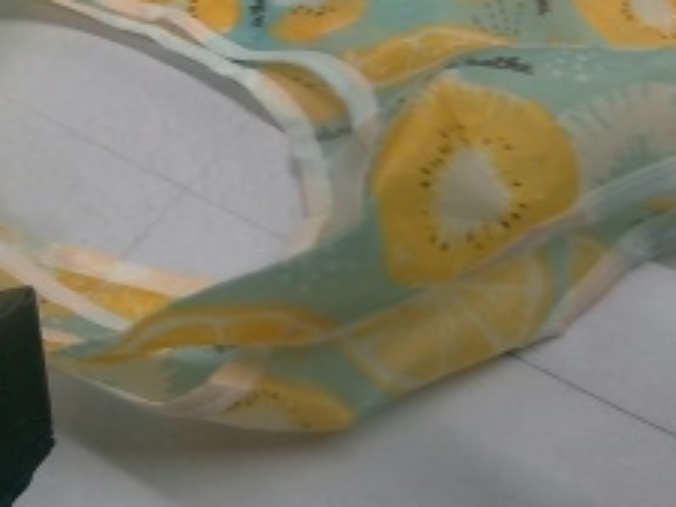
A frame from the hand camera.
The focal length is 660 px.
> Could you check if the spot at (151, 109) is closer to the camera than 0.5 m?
yes
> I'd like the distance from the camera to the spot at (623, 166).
0.134 m
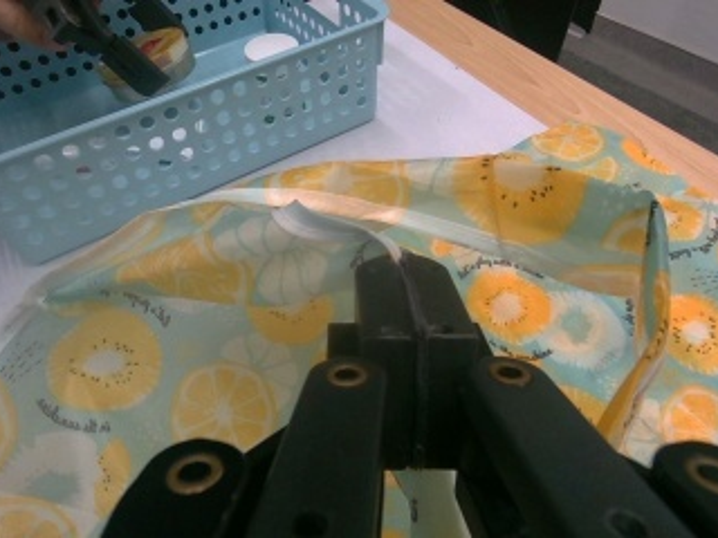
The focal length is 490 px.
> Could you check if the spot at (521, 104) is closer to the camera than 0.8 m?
yes
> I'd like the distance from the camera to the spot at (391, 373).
0.079 m
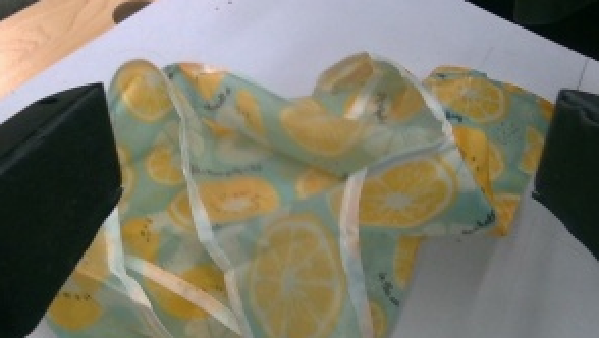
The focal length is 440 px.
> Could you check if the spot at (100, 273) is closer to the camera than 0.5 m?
yes
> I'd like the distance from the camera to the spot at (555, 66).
0.463 m
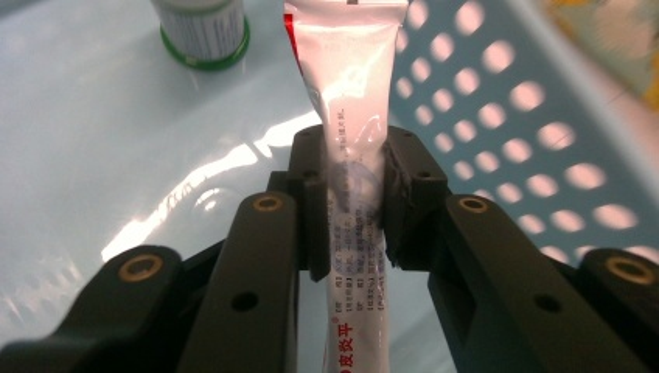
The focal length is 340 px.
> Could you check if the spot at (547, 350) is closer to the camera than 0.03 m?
no
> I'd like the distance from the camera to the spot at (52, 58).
0.146 m
